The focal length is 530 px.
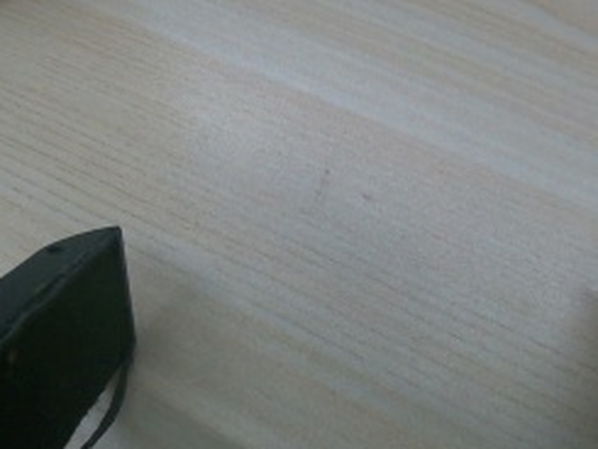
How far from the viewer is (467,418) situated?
0.091m

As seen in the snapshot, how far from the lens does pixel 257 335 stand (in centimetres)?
9.9

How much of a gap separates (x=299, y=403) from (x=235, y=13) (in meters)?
0.095

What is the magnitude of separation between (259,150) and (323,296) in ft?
0.117

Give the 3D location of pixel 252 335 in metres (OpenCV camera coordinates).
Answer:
(-0.008, 0.020, 0.099)

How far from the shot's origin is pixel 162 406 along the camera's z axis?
0.095 metres

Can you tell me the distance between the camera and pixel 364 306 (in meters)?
0.100

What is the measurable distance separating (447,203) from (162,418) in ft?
0.222

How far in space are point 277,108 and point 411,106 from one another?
0.030 metres

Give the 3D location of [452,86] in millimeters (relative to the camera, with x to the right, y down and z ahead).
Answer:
(36, -32, 120)

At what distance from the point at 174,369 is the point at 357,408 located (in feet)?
0.110

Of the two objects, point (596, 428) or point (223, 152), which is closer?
point (596, 428)

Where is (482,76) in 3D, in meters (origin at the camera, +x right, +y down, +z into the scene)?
(0.043, -0.035, 0.121)

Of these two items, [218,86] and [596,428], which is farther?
[218,86]

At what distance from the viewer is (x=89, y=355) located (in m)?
0.073

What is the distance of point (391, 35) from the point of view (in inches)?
5.03

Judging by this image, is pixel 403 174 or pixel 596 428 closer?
pixel 596 428

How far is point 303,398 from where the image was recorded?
0.094m

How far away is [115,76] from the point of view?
12.7cm

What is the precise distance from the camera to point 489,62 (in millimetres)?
122

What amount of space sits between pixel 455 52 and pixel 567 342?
0.071 m
